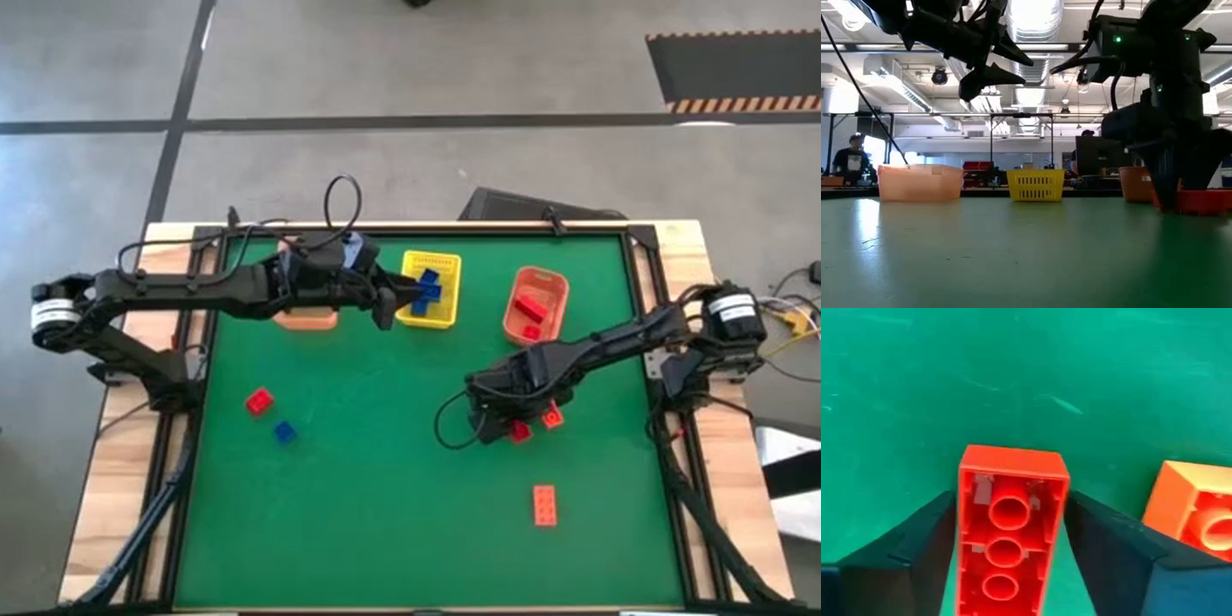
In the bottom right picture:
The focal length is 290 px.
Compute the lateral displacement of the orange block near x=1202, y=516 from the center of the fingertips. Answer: Right 6.0 cm
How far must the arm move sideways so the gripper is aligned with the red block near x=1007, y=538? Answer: Left 0.5 cm
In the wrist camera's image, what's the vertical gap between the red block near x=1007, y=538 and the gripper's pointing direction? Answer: Down 0.2 cm
